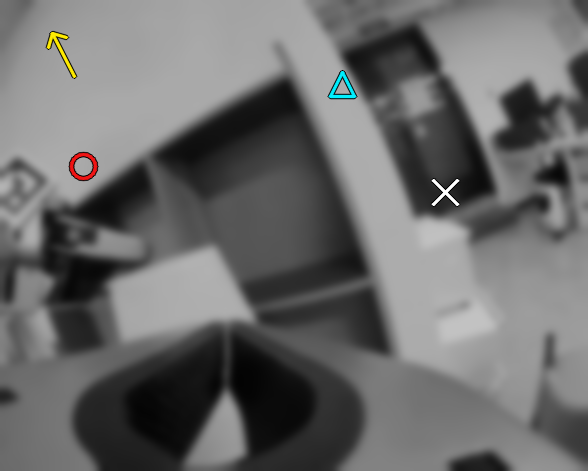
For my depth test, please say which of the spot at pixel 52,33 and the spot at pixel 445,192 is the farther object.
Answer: The spot at pixel 445,192.
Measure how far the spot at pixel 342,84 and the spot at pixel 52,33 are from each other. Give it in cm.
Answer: Approximately 118.6cm.
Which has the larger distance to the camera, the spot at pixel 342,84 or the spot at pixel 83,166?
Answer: The spot at pixel 83,166.
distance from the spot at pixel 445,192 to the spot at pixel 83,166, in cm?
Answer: Approximately 346.4cm.
